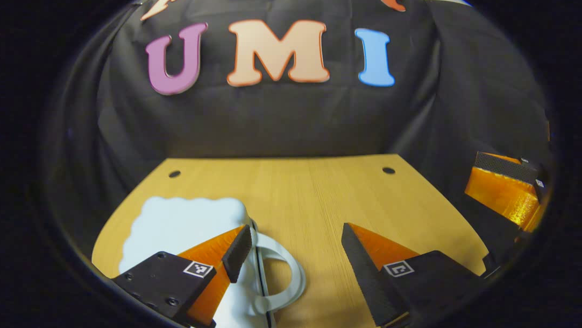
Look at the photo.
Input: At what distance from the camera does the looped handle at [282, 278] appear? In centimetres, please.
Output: approximately 25.4 centimetres
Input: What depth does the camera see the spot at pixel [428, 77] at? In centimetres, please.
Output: approximately 46.5 centimetres
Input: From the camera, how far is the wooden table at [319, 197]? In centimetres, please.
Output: approximately 47.1 centimetres
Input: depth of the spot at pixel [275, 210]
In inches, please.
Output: approximately 16.8 inches
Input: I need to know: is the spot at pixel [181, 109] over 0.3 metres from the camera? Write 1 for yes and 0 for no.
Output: 1
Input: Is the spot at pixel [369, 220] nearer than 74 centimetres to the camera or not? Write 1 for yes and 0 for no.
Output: 1
